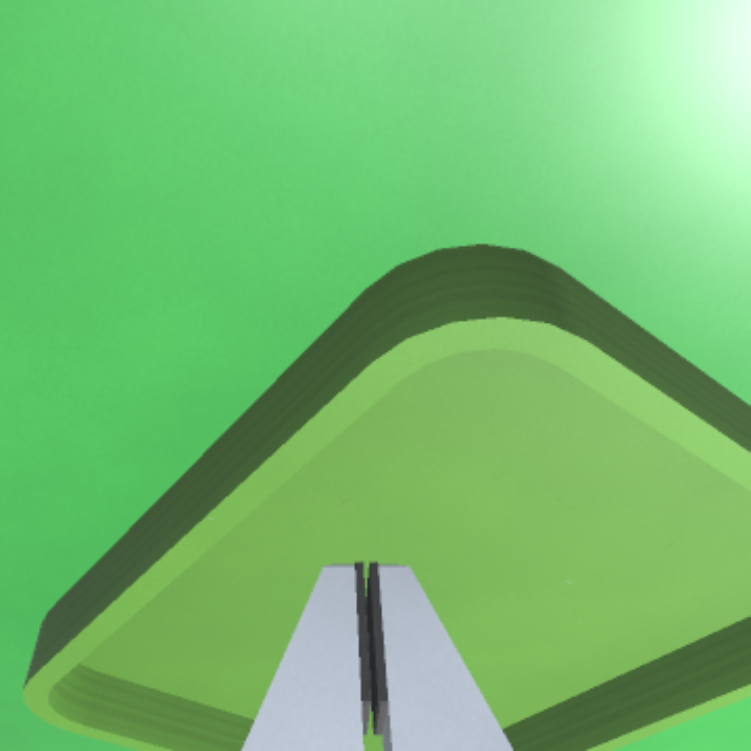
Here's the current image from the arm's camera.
Distance from the jaw tips to the tray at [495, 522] along the approach axis in centimetres?

2.1cm

Along the approach vector, what's the offset from the TCP to the point at [497, 57]?
a. 2.2cm
b. 4.5cm
c. 9.0cm
d. 18.1cm

a.

Would you need to slide right to line up with the tray?
a. Yes
b. No

a.

Which side of the fingers is the point at [497, 57] on, and how far over in centimetres?

right 1.4cm

